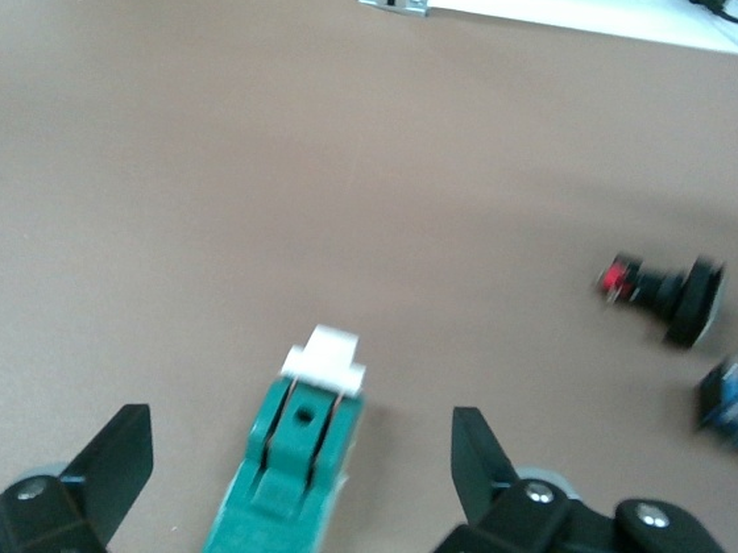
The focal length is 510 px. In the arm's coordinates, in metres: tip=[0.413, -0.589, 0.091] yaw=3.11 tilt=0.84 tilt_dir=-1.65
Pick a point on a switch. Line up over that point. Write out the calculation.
Switch: at (297, 448)
Spot straight below the gripper: (303, 501)
Gap right in the image ≈ -0.003 m
Gap up in the image ≈ 0.017 m
Image right, in the arm's axes = (cos(yaw), sin(yaw)) = (cos(3.11), sin(3.11)) = (-1.000, 0.032)
Image up, in the arm's axes = (-sin(yaw), cos(yaw)) = (-0.032, -1.000)
Move = gap right · image right + gap up · image up = -0.003 · (-1.000, 0.032) + 0.017 · (-0.032, -1.000) = (0.002, -0.017) m
Goal = tip + move = (0.413, -0.589) + (0.002, -0.017) = (0.415, -0.606) m
Distance to move = √(0.002² + (-0.017)²) = 0.017 m
Lined up before the move (within 0.02 m)? 0.017 < 0.02, so yes
